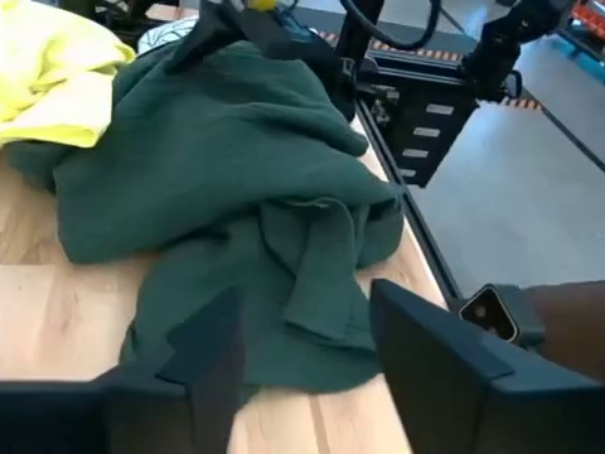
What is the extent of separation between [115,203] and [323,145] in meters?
0.171

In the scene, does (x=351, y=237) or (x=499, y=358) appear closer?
(x=499, y=358)

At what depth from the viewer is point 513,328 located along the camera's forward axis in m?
0.296

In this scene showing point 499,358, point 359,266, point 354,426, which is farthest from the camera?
point 359,266

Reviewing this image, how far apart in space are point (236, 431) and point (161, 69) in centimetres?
26.9

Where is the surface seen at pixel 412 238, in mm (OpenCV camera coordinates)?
(107, 12, 412)

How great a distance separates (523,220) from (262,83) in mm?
1660

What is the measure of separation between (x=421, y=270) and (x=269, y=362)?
0.603ft

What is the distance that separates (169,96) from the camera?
0.311 meters

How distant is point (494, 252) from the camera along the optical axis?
5.032ft

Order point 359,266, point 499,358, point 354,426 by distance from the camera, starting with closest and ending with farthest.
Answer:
point 499,358, point 354,426, point 359,266

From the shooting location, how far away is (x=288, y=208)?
12.55 inches

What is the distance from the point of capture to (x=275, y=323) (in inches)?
11.23

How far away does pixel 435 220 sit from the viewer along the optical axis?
1.575 m

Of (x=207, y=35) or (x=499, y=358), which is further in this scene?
(x=207, y=35)

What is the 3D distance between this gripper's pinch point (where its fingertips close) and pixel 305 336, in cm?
18.0

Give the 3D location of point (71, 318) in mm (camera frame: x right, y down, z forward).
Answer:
(-158, 62, 264)

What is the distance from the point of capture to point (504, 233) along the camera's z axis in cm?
163.1

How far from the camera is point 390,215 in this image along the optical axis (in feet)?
1.207

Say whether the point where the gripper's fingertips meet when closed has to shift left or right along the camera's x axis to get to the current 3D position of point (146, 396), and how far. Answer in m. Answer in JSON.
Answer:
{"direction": "left", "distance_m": 0.020}

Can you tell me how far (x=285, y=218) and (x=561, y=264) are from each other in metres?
1.604

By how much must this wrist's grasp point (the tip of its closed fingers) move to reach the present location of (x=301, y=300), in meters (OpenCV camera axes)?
(-0.002, 0.032, 0.178)

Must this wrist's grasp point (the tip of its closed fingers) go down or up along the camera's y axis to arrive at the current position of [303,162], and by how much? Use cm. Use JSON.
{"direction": "up", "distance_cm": 7.0}

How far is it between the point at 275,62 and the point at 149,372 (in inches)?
14.03

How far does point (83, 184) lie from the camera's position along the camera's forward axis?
0.277 metres

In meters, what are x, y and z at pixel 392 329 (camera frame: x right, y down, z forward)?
(0.020, 0.023, 0.093)

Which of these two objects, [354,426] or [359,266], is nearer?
[354,426]
